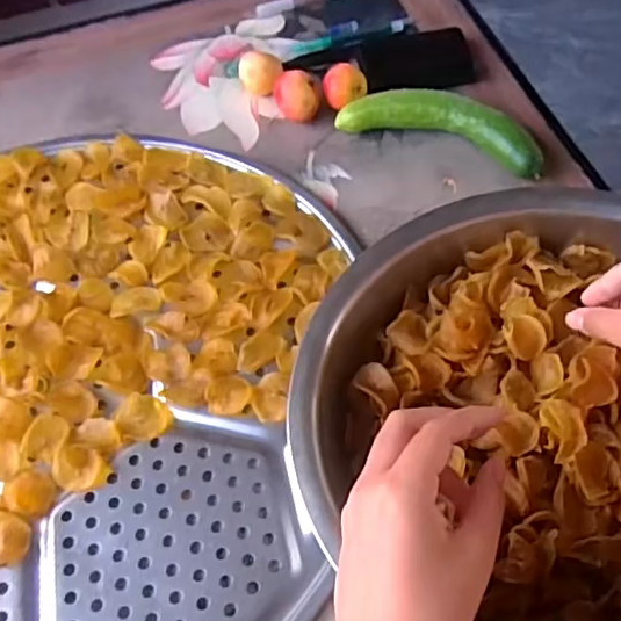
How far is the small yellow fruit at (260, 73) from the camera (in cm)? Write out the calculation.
Opposite edges: (259, 51), (259, 97)
Physical size ~ 4.4 cm
Size in the image = 97 - 51 = 46 px
Focal length ~ 670 px
Depth = focal length * physical size / size in the image = 670 * 4.4 / 46 = 64.1 cm
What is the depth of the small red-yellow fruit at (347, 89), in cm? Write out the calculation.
Opposite edges: (324, 97), (364, 74)
Physical size ~ 4.3 cm
Size in the image = sqrt((364 - 324)**2 + (97 - 74)**2) = 46 px
Depth = focal length * physical size / size in the image = 670 * 4.3 / 46 = 62.6 cm
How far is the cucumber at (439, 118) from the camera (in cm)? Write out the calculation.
Opposite edges: (337, 112), (544, 166)
Physical size ~ 18.9 cm
Size in the image = sqrt((544 - 337)**2 + (166 - 112)**2) = 214 px
Depth = focal length * physical size / size in the image = 670 * 18.9 / 214 = 59.2 cm
